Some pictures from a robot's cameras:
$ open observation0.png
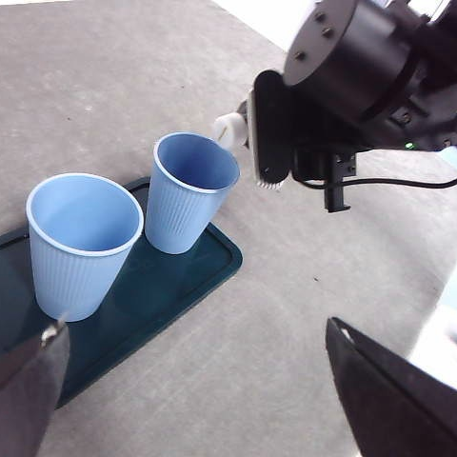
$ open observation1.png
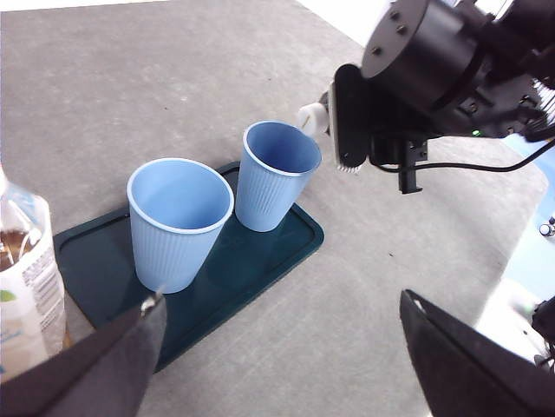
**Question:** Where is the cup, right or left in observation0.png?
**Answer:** Left.

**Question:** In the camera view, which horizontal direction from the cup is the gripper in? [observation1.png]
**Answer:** Right.

